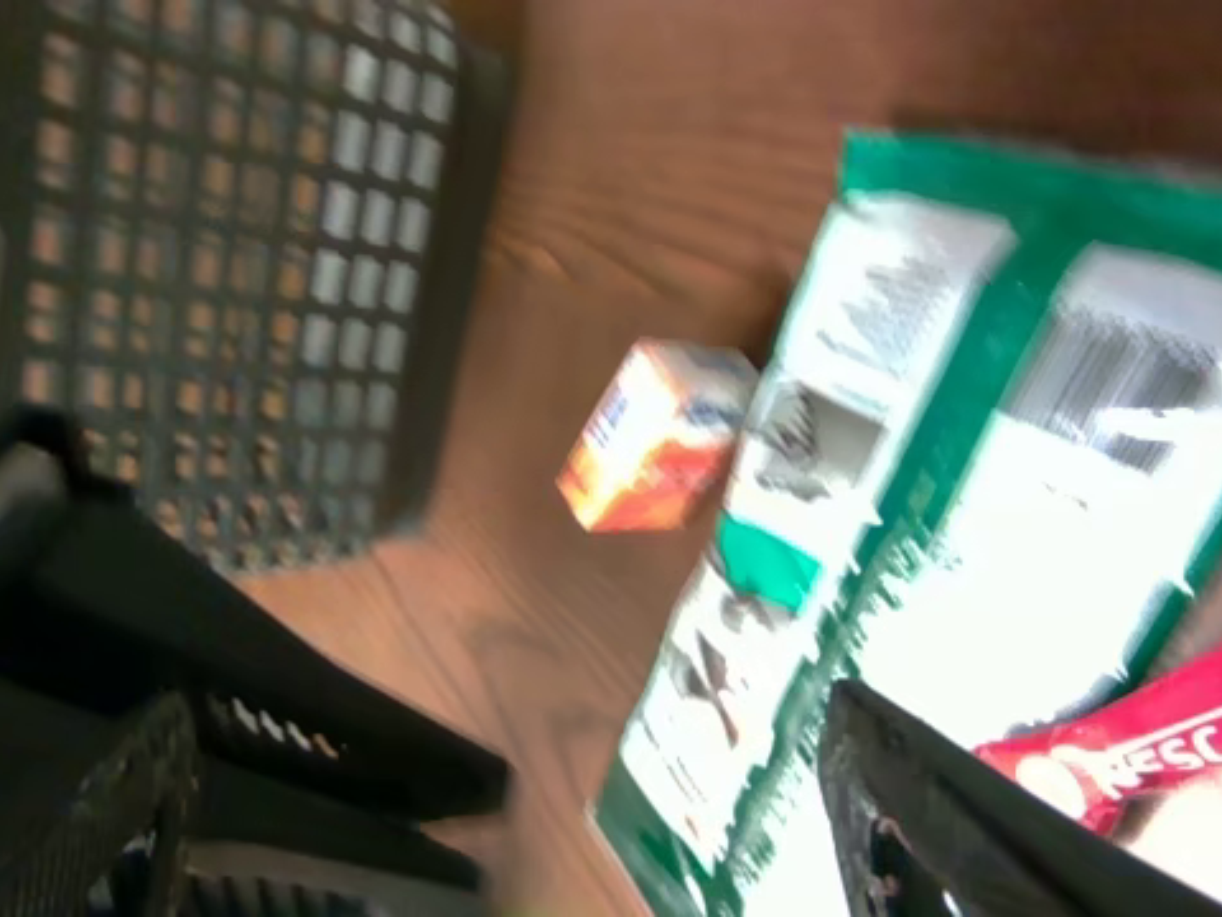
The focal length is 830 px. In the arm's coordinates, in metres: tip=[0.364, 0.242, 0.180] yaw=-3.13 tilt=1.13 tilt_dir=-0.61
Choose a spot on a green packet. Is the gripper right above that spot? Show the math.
Green packet: at (1024, 429)
Spot straight below the gripper: (1185, 664)
Error right in the picture ~ -0.027 m
Error up in the picture ~ 0.056 m
Picture right, in the arm's axes = (cos(yaw), sin(yaw)) = (cos(-3.13), sin(-3.13)) = (-1.000, -0.012)
Picture up, in the arm's axes = (-sin(yaw), cos(yaw)) = (0.012, -1.000)
Move = error right * picture right + error up * picture up = -0.027 * (-1.000, -0.012) + 0.056 * (0.012, -1.000) = (0.028, -0.056) m
New position = tip + move = (0.364, 0.242) + (0.028, -0.056) = (0.392, 0.186) m
Length of the move = sqrt(0.028**2 + (-0.056)**2) = 0.063 m
Lined up (within 0.02 m)? 0.063 >= 0.02, so no
